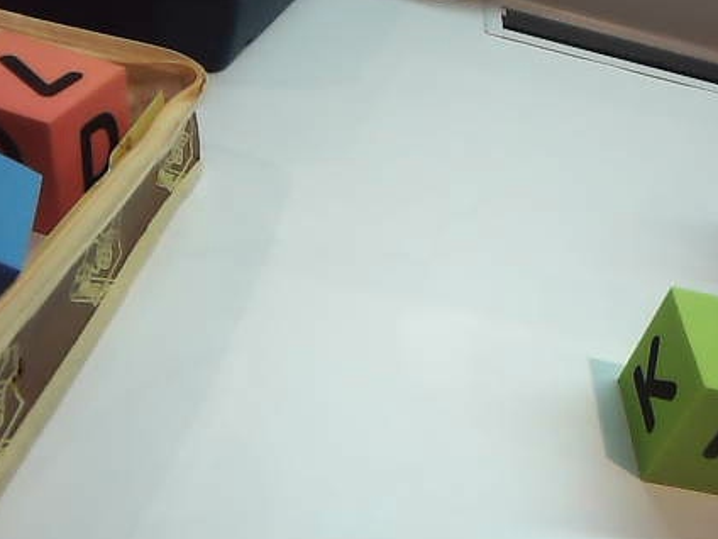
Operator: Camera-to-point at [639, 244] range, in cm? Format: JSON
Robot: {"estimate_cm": 38.7}
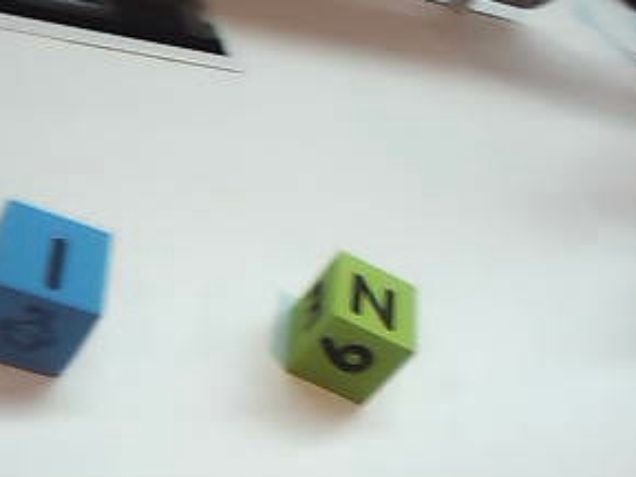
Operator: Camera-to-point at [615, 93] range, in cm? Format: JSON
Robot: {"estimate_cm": 104.7}
